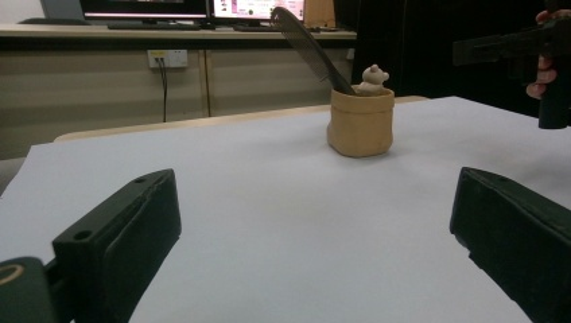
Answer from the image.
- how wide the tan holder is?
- ~7.4 cm
